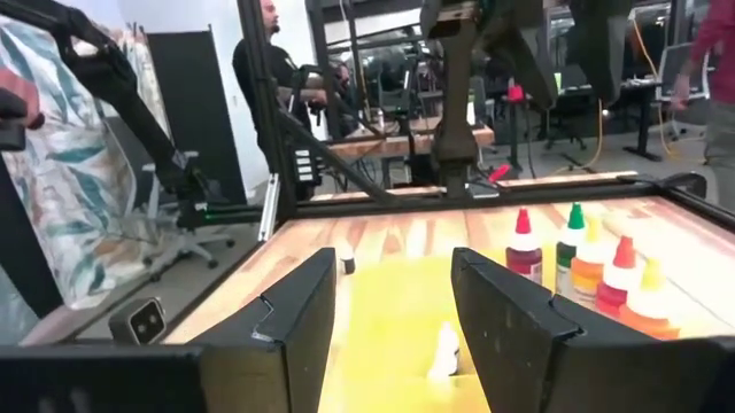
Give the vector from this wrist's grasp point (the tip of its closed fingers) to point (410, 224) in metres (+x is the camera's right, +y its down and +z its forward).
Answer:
(0.077, 0.019, 0.606)

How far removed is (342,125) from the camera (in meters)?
2.418

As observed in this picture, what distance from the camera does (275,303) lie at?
2.79 inches

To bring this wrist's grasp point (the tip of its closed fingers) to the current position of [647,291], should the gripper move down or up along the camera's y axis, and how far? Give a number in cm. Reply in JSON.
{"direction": "down", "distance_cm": 4.1}

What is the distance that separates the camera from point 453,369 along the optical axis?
0.984 ft

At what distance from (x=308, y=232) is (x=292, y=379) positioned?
0.690 meters

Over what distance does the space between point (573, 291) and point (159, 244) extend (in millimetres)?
3181

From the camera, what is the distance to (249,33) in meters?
0.699

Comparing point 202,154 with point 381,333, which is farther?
point 202,154

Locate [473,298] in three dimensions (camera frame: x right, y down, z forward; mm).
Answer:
(28, 24, 95)

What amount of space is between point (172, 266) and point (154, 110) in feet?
3.982

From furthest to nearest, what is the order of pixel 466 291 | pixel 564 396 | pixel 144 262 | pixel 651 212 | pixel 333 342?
pixel 144 262
pixel 651 212
pixel 333 342
pixel 466 291
pixel 564 396

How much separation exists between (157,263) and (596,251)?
307.0cm

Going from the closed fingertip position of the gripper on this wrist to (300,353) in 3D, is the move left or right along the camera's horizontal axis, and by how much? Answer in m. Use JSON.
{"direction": "left", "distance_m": 0.022}

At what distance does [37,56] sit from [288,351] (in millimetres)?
3008

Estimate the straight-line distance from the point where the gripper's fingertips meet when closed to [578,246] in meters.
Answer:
0.296

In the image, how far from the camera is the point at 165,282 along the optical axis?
2541 millimetres

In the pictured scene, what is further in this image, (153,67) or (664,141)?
(664,141)

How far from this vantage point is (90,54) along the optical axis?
0.628 meters

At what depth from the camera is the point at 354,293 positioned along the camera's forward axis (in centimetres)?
36.8

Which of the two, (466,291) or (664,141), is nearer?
(466,291)

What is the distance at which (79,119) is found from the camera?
241.2 cm

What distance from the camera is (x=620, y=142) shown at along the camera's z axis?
462.0cm

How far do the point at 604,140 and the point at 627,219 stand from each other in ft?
16.036

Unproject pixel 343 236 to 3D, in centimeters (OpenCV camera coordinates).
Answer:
(-3.8, 6.0, 69.2)

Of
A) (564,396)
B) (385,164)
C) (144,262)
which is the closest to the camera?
(564,396)

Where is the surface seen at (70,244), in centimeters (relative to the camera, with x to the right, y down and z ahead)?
(-189.1, 26.1, 238.1)
